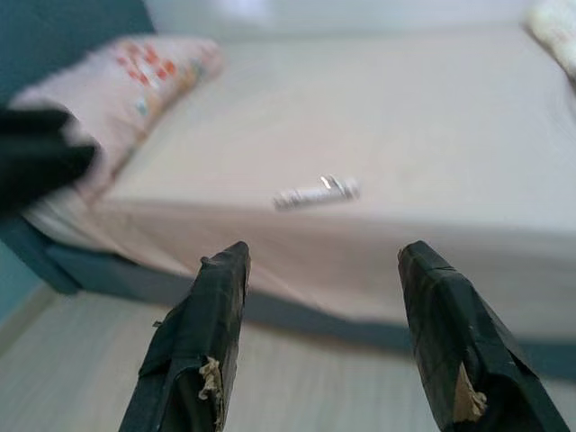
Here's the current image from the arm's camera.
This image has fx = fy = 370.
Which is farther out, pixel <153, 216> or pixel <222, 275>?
pixel <153, 216>
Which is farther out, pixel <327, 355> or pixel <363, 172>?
pixel <327, 355>
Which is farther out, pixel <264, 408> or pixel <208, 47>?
pixel <208, 47>
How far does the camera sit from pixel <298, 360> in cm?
87.6
